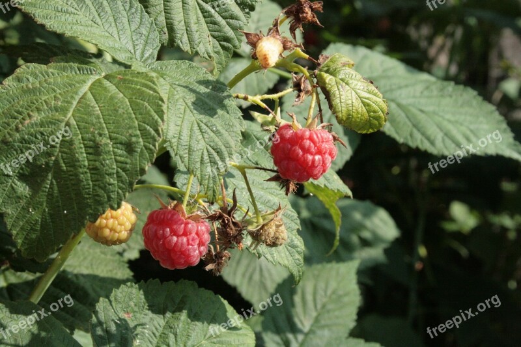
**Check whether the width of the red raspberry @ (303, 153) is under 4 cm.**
Yes

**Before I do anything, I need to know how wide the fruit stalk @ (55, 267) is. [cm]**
~0.3 cm

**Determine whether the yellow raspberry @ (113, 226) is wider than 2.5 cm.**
No

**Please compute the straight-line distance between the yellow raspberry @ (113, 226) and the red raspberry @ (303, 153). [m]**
~0.063 m

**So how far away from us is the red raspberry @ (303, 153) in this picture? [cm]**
~25.6 cm

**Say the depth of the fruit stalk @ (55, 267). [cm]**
~28.7 cm

